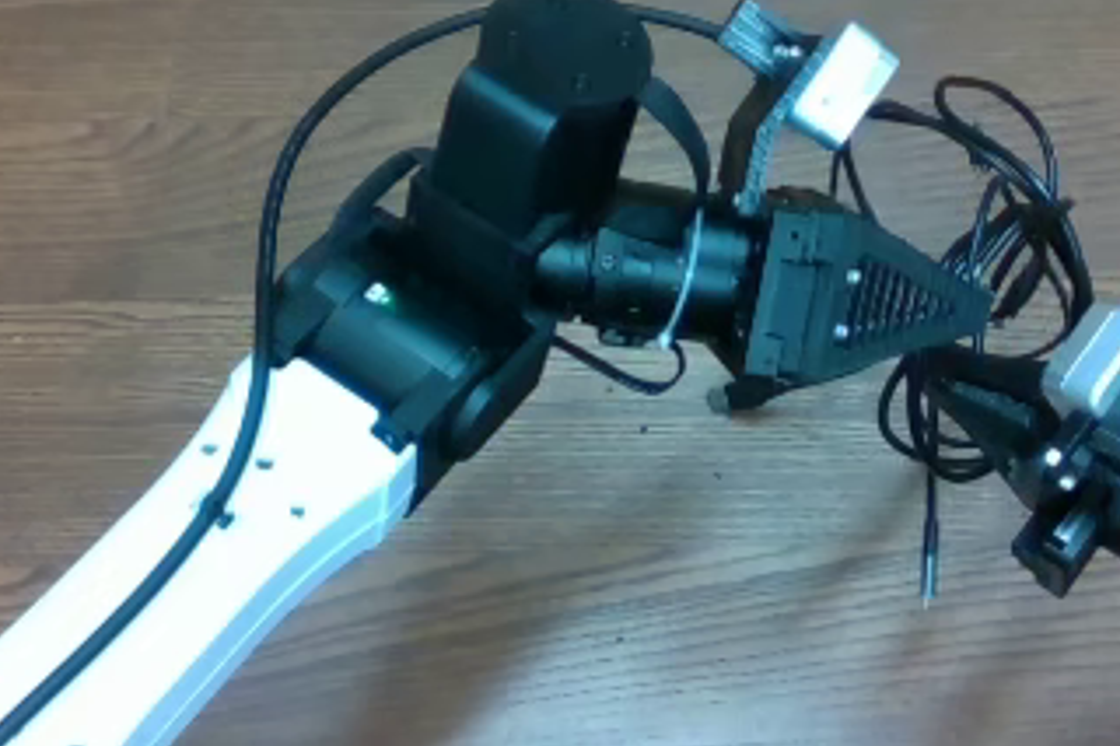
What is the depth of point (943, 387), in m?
0.664
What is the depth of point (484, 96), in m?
0.491
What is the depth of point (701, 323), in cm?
57.8
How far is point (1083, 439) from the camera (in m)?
0.619
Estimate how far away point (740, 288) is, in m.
0.571
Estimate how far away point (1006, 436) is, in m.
0.634
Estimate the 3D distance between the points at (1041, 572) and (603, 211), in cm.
24.4
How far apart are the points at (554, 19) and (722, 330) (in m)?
0.134
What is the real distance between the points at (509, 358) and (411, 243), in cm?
5.6
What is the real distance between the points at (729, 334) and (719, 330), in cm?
0.4
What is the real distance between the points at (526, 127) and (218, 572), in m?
0.161
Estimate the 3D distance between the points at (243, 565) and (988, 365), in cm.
33.2
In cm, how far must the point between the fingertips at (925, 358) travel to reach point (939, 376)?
1.8
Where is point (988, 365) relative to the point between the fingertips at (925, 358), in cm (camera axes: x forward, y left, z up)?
-2.7, -2.0, -0.2
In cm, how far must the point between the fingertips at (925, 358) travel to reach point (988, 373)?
3.5
